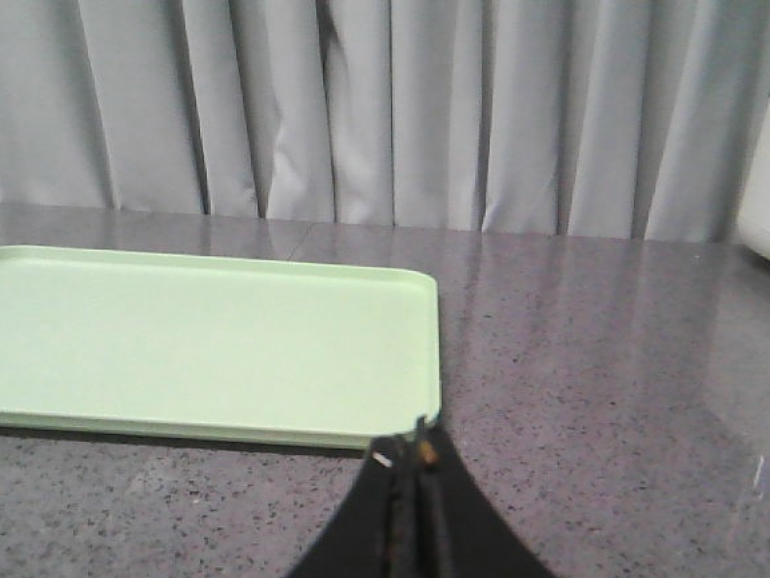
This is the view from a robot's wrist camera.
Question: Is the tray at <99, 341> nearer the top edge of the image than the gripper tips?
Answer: yes

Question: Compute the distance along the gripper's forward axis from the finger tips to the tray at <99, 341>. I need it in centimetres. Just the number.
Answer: 27.6

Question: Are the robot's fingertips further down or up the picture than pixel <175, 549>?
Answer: up

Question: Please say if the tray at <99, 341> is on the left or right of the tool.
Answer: left

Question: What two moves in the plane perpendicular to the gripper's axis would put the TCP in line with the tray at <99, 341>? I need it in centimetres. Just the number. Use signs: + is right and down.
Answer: -19.0, 9.4

